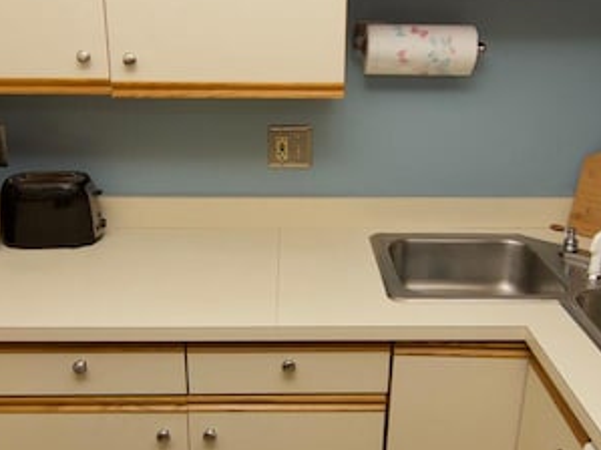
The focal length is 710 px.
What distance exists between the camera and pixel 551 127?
75.1 inches

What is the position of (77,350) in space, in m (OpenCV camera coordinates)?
(-0.45, 0.25, 1.46)

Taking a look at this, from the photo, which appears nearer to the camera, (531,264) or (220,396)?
(220,396)

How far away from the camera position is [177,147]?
192cm

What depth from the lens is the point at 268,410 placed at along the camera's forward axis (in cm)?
151

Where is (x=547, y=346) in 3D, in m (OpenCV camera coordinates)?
(0.47, 0.23, 1.34)

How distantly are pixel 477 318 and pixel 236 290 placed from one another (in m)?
0.52

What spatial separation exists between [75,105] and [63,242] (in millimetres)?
369

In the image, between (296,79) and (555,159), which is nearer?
(296,79)

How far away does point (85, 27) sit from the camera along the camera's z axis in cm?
151

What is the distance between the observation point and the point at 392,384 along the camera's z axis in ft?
4.89

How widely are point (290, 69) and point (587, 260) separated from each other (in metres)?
0.86

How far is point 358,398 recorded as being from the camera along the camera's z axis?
4.95 feet

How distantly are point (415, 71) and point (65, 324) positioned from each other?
982mm

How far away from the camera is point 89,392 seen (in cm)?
149

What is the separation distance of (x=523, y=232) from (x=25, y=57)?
4.32 ft

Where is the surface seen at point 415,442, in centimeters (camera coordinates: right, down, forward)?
(25, 47, 154)

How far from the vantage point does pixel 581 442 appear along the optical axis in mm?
1191

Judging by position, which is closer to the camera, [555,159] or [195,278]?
[195,278]

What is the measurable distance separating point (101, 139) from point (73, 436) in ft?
2.56

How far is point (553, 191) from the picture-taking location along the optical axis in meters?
1.96
